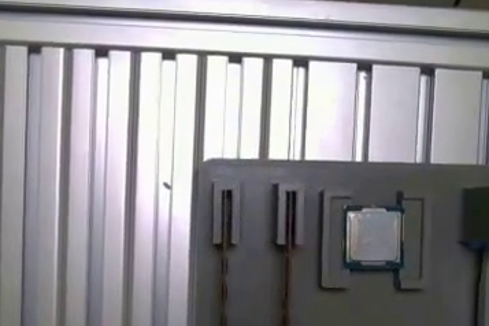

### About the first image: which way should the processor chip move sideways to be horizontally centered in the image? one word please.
Left.

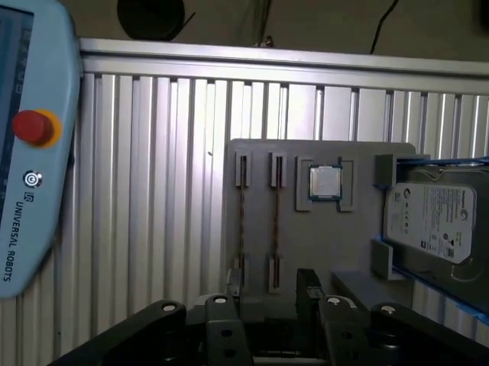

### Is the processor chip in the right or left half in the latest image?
Right.

